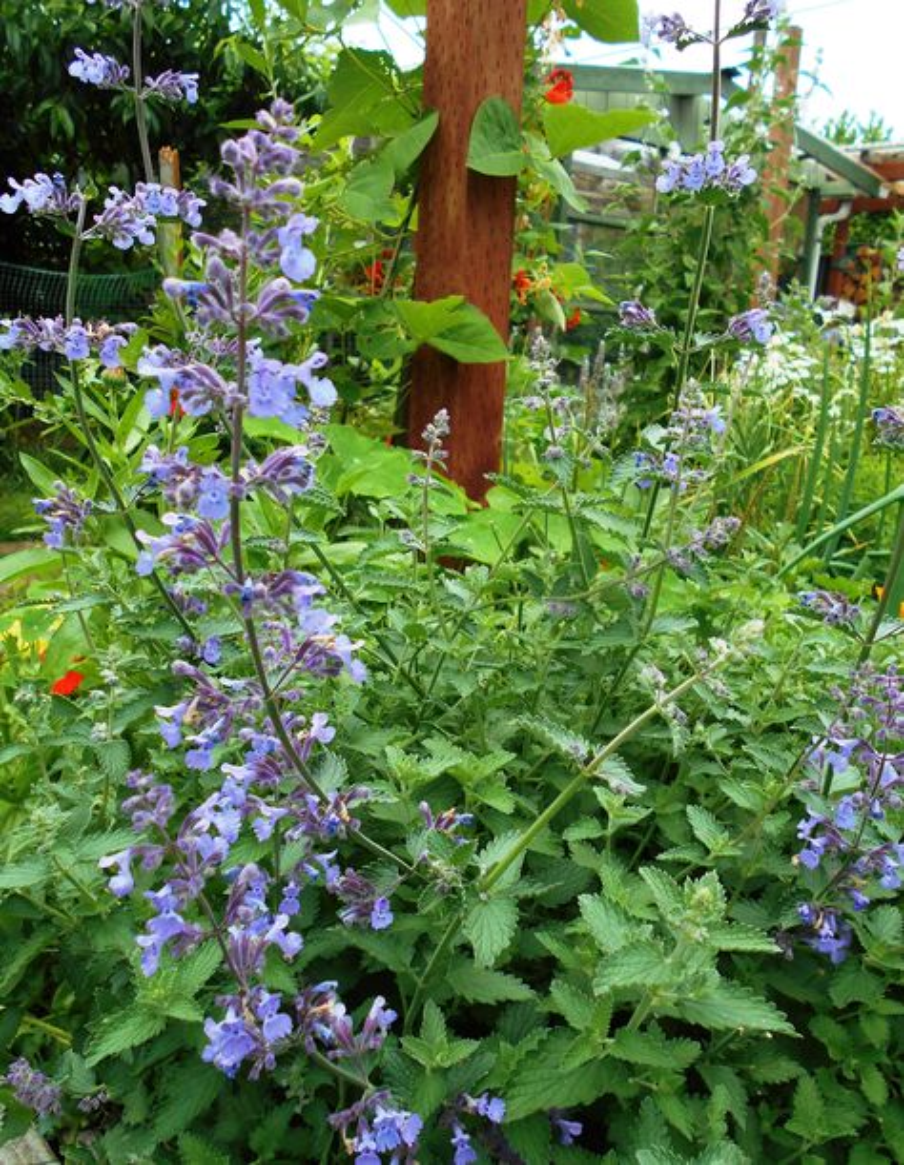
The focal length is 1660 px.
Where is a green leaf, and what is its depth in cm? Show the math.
Position in the image: (555, 1082)
Opposite edges: (506, 1095), (616, 1066)
Span in pixels = √((616 − 506)² + (1095 − 1066)²) = 114 px
Actual span ≈ 5.1 cm
Distance from the camera = focal length × actual span ÷ span in pixels = 1660 × 5.1 ÷ 114 = 74.3 cm
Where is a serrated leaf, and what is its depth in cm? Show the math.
Position in the image: (733, 1011)
Opposite edges: (672, 1005), (786, 1019)
Span in pixels = √((786 − 672)² + (1019 − 1005)²) = 115 px
Actual span ≈ 4.9 cm
Distance from the camera = focal length × actual span ÷ span in pixels = 1660 × 4.9 ÷ 115 = 70.7 cm
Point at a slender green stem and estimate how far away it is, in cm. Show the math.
Position in the image: (241, 553)
Opposite edges: (246, 210), (372, 851)
Span in pixels = √((372 − 246)² + (851 − 210)²) = 653 px
Actual span ≈ 25.7 cm
Distance from the camera = focal length × actual span ÷ span in pixels = 1660 × 25.7 ÷ 653 = 65.3 cm
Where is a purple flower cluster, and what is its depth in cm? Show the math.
Position in the image: (143, 214)
Opposite edges: (86, 233), (203, 199)
Span in pixels = √((203 − 86)² + (233 − 199)²) = 122 px
Actual span ≈ 6.3 cm
Distance from the camera = focal length × actual span ÷ span in pixels = 1660 × 6.3 ÷ 122 = 85.7 cm
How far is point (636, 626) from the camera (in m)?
0.908
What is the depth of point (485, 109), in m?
1.368
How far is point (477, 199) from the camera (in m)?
1.410
